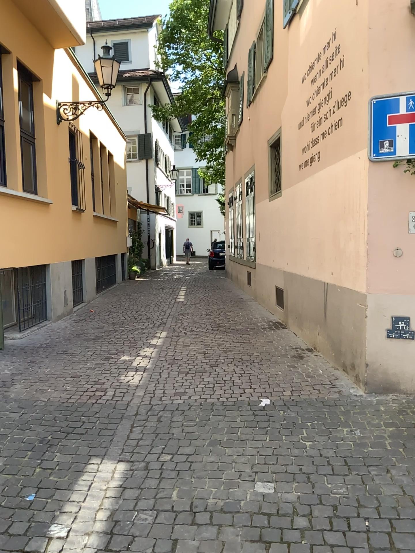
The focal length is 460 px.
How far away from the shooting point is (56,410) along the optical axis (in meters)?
3.94

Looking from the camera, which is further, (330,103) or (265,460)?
(330,103)

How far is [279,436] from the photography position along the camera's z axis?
3.38 m

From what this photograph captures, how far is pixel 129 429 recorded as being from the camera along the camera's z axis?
3584mm

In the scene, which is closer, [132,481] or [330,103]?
[132,481]

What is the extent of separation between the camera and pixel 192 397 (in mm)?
4266

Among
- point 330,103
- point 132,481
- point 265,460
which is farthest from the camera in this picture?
point 330,103

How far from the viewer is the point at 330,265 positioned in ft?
16.2

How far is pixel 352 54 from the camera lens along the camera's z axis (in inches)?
166

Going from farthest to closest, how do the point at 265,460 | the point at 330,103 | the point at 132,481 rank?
the point at 330,103, the point at 265,460, the point at 132,481

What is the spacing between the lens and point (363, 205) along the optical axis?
4.21 meters

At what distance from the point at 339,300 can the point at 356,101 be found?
191cm

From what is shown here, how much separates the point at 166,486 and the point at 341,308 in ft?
8.70

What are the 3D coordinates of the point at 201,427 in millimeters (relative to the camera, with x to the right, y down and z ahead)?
(-57, 1191, 3588)

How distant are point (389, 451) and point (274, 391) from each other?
144cm

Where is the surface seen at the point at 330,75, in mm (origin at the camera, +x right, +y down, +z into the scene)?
(1282, -2090, 4828)

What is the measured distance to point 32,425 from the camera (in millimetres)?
3623

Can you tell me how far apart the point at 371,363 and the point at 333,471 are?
5.38 ft

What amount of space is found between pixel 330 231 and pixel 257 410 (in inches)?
82.2

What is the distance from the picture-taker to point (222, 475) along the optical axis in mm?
2865

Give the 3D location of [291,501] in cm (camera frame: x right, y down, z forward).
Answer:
(46, 126, 256)

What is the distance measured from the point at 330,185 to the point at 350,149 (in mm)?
546
